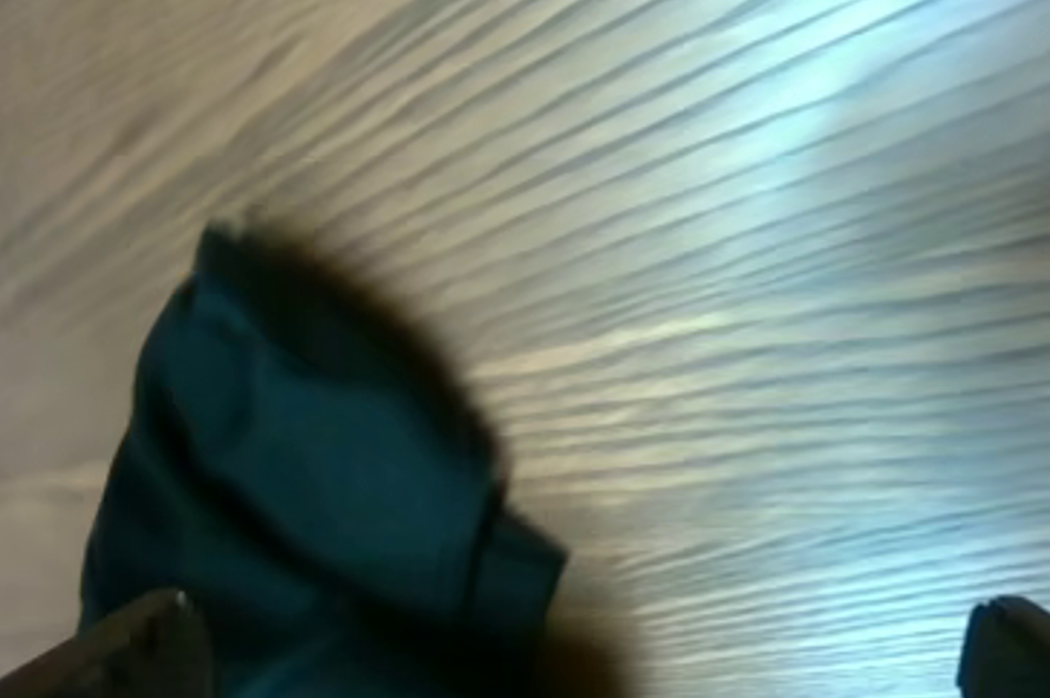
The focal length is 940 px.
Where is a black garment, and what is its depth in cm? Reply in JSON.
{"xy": [298, 506], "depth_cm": 32.1}
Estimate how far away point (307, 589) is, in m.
0.32
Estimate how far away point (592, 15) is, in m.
0.26
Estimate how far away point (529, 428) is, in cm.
30.5
